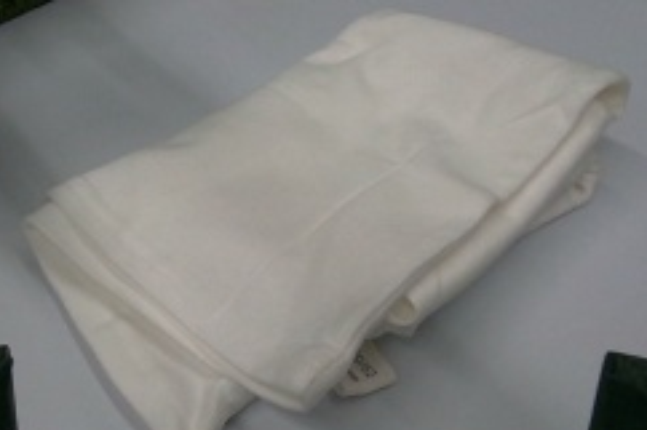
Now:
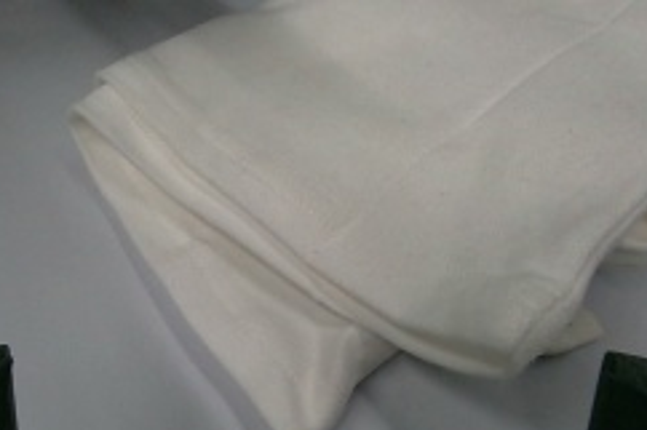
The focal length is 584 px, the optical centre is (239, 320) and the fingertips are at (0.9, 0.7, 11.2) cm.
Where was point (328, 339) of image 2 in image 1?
[208, 388]
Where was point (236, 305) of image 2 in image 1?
[145, 365]
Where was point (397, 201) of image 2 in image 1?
[254, 291]
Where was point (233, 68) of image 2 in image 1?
[147, 190]
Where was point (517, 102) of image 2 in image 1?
[337, 221]
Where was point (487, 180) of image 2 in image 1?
[311, 277]
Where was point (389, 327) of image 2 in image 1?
[245, 378]
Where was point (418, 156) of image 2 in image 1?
[270, 259]
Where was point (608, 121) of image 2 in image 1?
[385, 240]
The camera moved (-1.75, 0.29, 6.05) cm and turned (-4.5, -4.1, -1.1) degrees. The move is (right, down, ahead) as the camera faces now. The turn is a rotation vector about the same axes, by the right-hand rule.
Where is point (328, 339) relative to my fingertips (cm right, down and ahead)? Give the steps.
Same point in image 1: (208, 388)
Lens distortion: small
Corrected for the turn = (208, 388) rotated by (4.5, 4.1, 1.1) degrees = (249, 342)
Parallax in x = 249 - 328 = -79 px
Pixels from centre = 249 - 239 = 10 px
Depth = (focal length * move right - pixels from centre * move ahead) / parallax = (584 * (-1.75) - 10 * 6.05) / (-79) = (-1022 - 60.5) / (-79) = -1082.5 / (-79) = 13.7 cm
Right of the camera = (x - centre x) * depth / focal length = (328 - 239) * 13.7 / 584 = 2.1 cm
Down from the camera = (y - centre y) * depth / focal length = (339 - 320) * 13.7 / 584 = 0.4 cm
From the fingertips = (right, down, depth) - fingertips = (2.1, 0.4, 13.7) - (0.9, 0.7, 11.2) = (1.2, -0.3, 2.5) cm
Between the fingers? no
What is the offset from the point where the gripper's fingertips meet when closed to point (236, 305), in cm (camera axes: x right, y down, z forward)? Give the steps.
Same point in image 1: (145, 365)
Lens distortion: small
Corrected for the turn = (145, 365) rotated by (4.5, 4.1, 1.1) degrees = (187, 317)
Parallax in x = 187 - 236 = -49 px
Pixels from centre = 187 - 239 = -52 px
Depth = (focal length * move right - pixels from centre * move ahead) / parallax = (584 * (-1.75) - (-52) * 6.05) / (-49) = (-1022 - (-314.6)) / (-49) = -707.4 / (-49) = 14.4 cm
Right of the camera = (x - centre x) * depth / focal length = (236 - 239) * 14.4 / 584 = -0.1 cm
Down from the camera = (y - centre y) * depth / focal length = (305 - 320) * 14.4 / 584 = -0.4 cm
From the fingertips = (right, down, depth) - fingertips = (-0.1, -0.4, 14.4) - (0.9, 0.7, 11.2) = (-1.0, -1.1, 3.2) cm
Between the fingers? no
